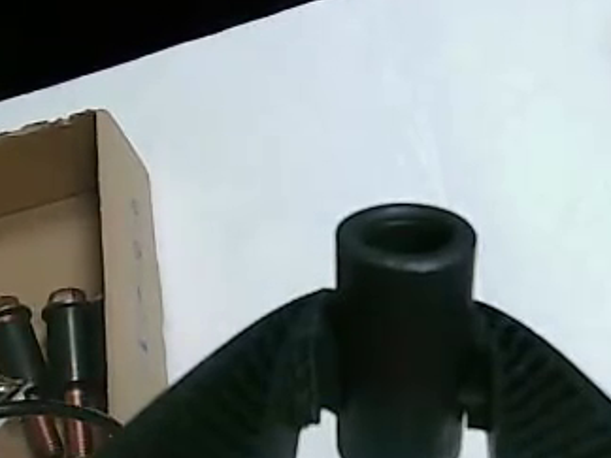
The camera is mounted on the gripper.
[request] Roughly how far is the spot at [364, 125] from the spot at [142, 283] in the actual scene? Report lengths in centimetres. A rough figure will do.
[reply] 13 cm or so.
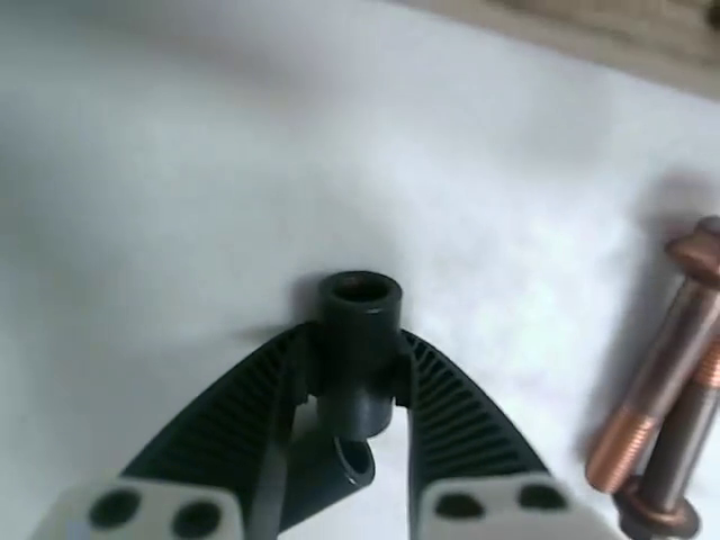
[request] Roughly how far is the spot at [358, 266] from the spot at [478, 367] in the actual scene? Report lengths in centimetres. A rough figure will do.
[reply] 4 cm or so.
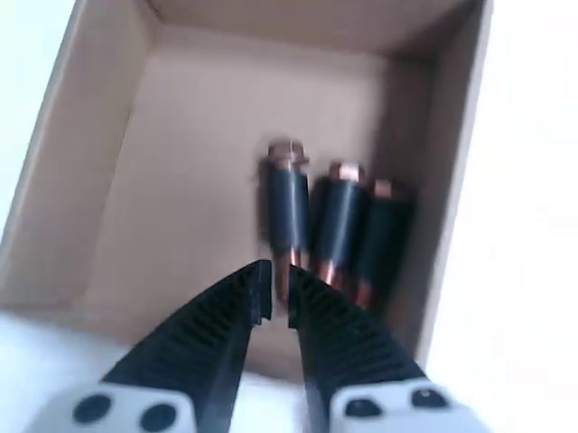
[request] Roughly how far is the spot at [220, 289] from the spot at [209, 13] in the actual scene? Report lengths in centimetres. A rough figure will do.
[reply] 15 cm or so.
